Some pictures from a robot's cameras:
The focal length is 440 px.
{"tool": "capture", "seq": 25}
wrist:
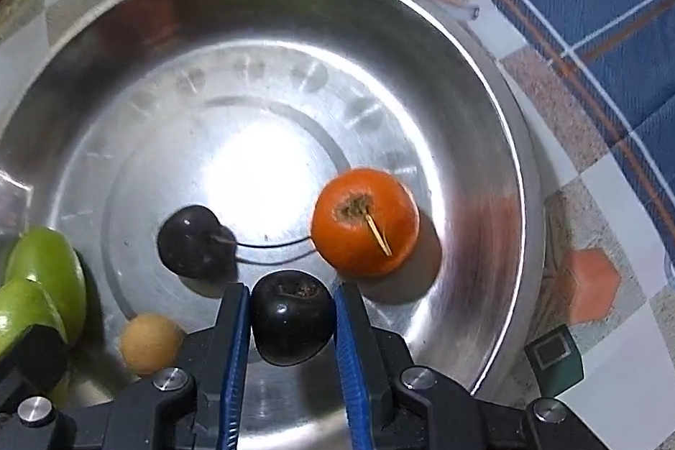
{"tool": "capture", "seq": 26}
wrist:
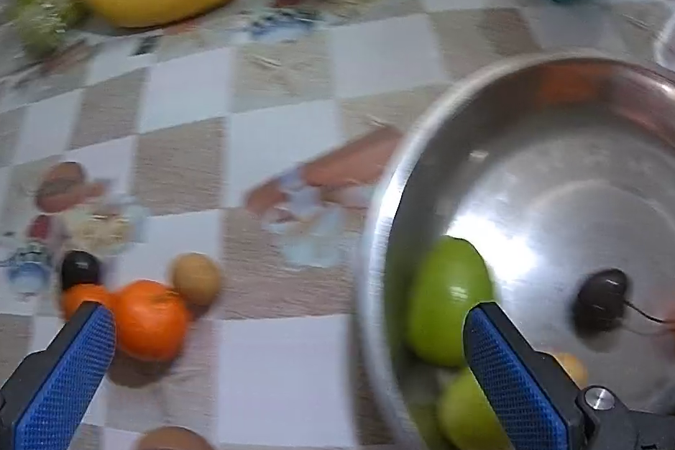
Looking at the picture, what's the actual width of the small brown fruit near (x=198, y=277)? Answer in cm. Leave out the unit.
2.8
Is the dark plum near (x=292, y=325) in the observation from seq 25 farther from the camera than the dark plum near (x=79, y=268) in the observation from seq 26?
No.
